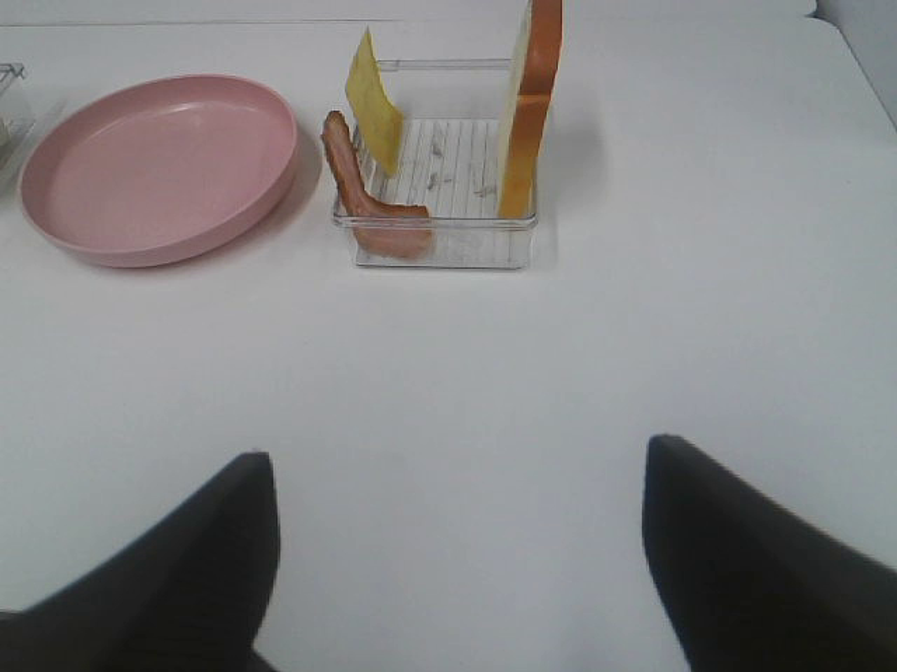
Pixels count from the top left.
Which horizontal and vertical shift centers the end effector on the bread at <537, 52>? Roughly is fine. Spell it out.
Five centimetres to the right, then seven centimetres up.
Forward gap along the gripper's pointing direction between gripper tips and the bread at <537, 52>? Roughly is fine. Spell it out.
Thirty-four centimetres.
